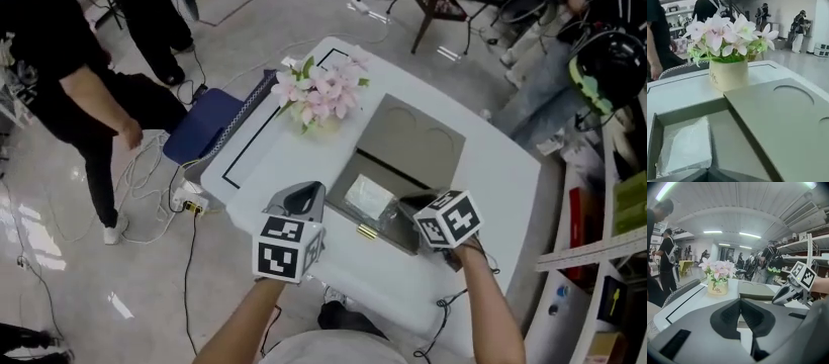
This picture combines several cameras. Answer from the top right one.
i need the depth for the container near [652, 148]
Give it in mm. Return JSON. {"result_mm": 122}
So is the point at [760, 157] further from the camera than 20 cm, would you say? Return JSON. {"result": false}
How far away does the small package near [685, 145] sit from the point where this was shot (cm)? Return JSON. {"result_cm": 15.5}
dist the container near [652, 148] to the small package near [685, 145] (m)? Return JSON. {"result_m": 0.052}
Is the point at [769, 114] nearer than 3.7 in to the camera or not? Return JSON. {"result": false}
